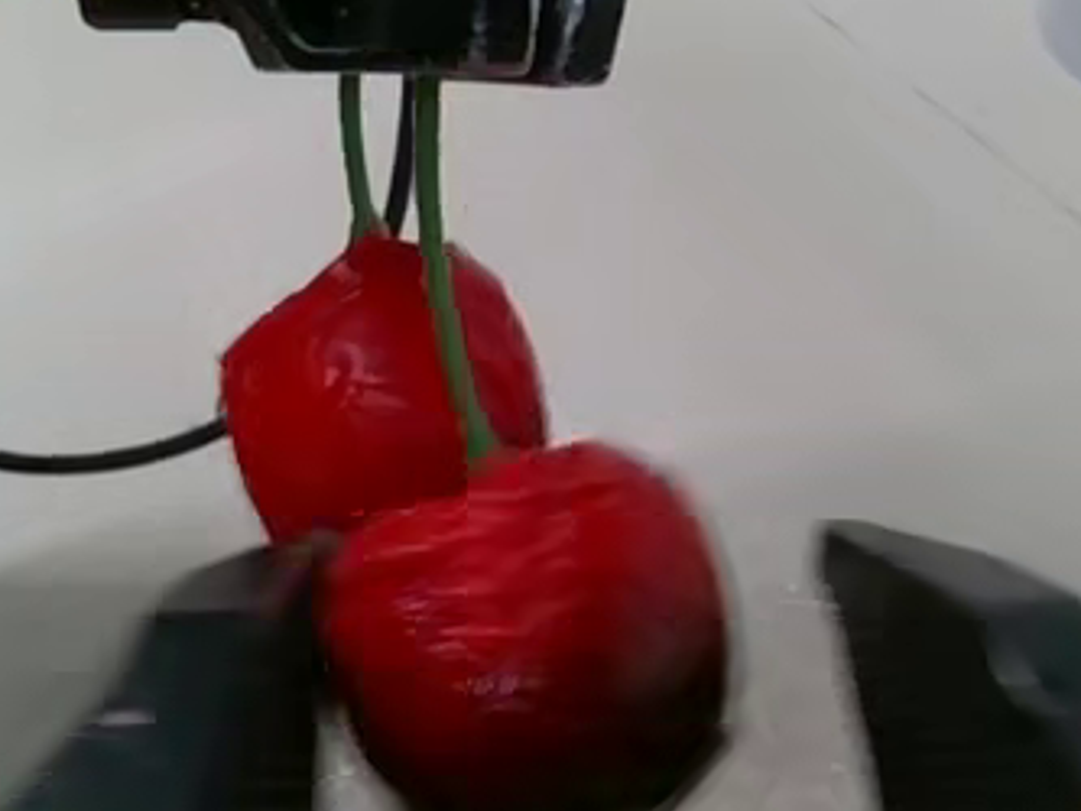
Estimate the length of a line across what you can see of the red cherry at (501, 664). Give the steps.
Physical span ≈ 2.6 cm
Edges: (353, 714), (722, 591)
Span in pixels = √((722 − 353)² + (714 − 591)²) = 389 px
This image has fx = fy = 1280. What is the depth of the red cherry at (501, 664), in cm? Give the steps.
Distance from the camera = focal length × physical span / span in pixels = 1280 × 2.6 / 389 = 8.6 cm
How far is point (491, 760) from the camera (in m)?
0.08
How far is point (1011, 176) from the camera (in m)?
0.42
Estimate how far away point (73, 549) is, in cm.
36.2
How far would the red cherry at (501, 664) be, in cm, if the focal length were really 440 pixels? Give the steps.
Distance from the camera = focal length × physical span / span in pixels = 440 × 2.6 / 389 = 2.9 cm
